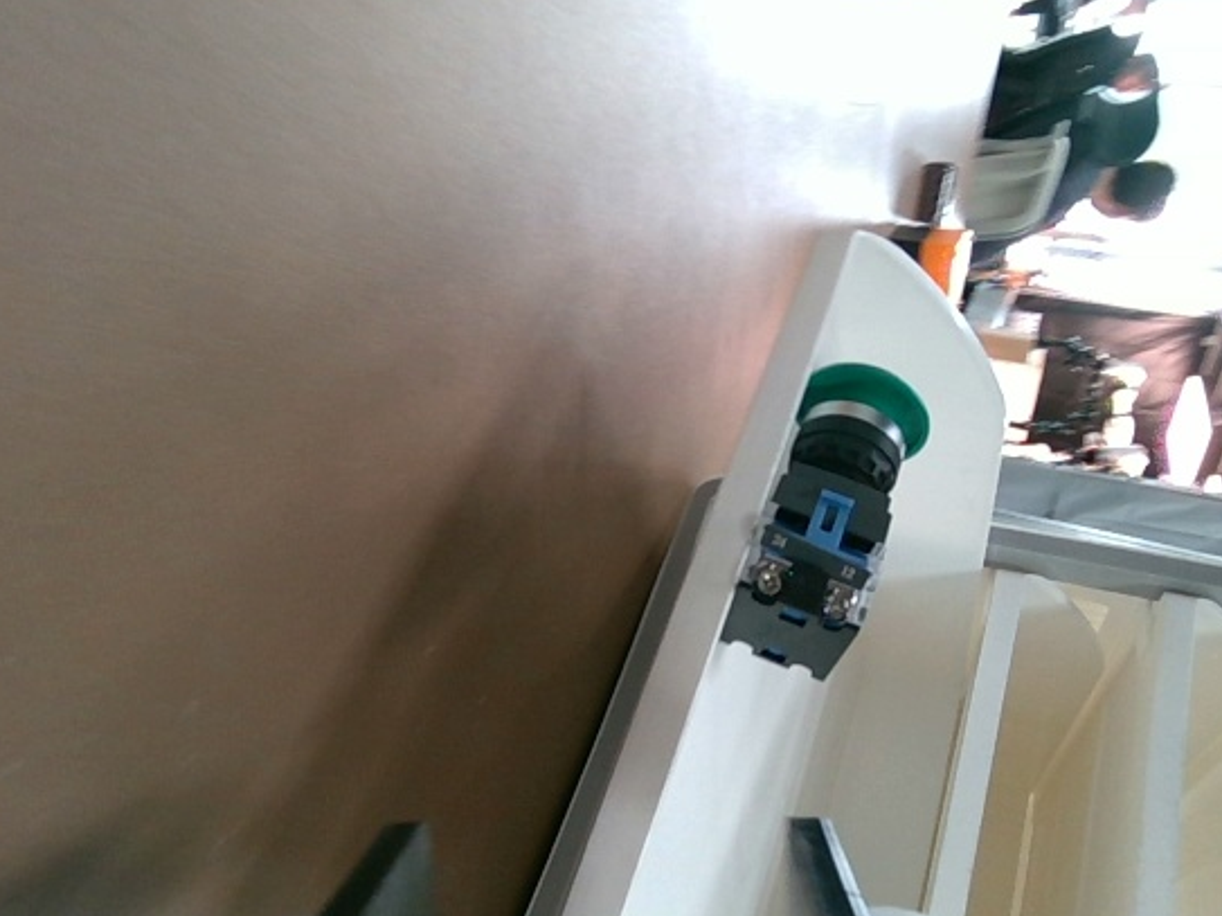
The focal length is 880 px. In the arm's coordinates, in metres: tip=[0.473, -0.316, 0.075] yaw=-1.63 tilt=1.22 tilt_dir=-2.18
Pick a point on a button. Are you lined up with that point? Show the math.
Button: pixel (822, 532)
Where the gripper would land if lowered vertically: (272, 736)
Offset right in the image ≈ 0.125 m
Offset up in the image ≈ -0.004 m
Image right, in the arm's axes = (cos(yaw), sin(yaw)) = (cos(-1.63), sin(-1.63)) = (-0.059, -0.998)
Image up, in the arm's axes = (-sin(yaw), cos(yaw)) = (0.998, -0.059)
Move = offset right * image right + offset up * image up = 0.125 * (-0.059, -0.998) + (-0.004) * (0.998, -0.059) = (-0.011, -0.125) m
New position = tip + move = (0.473, -0.316) + (-0.011, -0.125) = (0.462, -0.441) m
Length of the move = sqrt((-0.011)^2 + (-0.125)^2) = 0.125 m
Lined up (within 0.02 m)? 0.125 >= 0.02, so no
